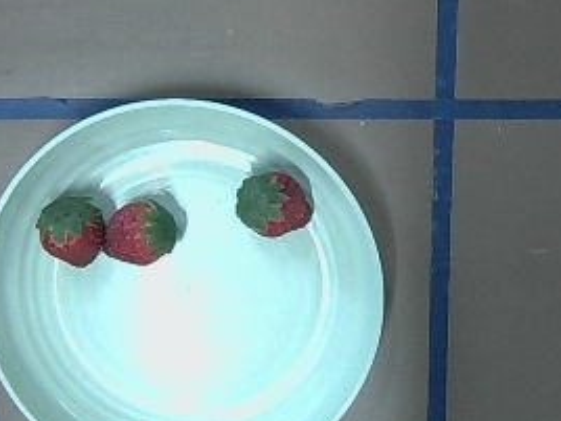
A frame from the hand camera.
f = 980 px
Query: What does the strawberry seen at column 271, row 202 measure across in centimetres?
Result: 3.4 cm.
